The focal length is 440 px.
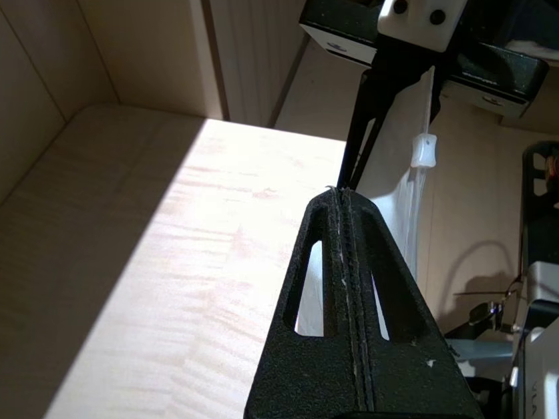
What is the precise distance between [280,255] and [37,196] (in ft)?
0.803

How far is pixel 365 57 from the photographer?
0.208 metres

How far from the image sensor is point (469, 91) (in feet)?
0.602

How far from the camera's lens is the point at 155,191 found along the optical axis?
16.79 inches

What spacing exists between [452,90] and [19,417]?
34.6 centimetres

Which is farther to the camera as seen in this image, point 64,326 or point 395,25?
point 64,326

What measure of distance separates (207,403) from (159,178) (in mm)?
222

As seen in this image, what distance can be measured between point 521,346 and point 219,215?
1.207 feet

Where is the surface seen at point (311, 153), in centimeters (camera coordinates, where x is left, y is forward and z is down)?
(-3.3, 44.7, -5.7)

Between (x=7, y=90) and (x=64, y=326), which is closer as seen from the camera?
(x=64, y=326)

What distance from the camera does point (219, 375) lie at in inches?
12.47

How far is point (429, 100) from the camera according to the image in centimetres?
16.6

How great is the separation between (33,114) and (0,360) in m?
0.239

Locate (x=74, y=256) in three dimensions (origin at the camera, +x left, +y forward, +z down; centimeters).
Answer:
(17.8, 38.6, 4.1)

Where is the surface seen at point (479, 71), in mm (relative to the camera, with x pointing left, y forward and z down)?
(-81, 172, -56)

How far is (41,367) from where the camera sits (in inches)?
12.92

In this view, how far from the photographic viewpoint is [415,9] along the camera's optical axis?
16.9 cm

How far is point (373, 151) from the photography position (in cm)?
20.4

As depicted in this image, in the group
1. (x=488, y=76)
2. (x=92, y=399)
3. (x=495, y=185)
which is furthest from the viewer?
(x=495, y=185)

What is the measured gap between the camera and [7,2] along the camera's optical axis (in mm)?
389

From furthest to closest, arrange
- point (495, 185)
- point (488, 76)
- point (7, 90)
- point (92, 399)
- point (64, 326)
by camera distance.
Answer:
point (495, 185) > point (7, 90) > point (64, 326) > point (92, 399) > point (488, 76)

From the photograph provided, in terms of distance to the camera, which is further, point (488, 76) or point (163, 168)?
point (163, 168)
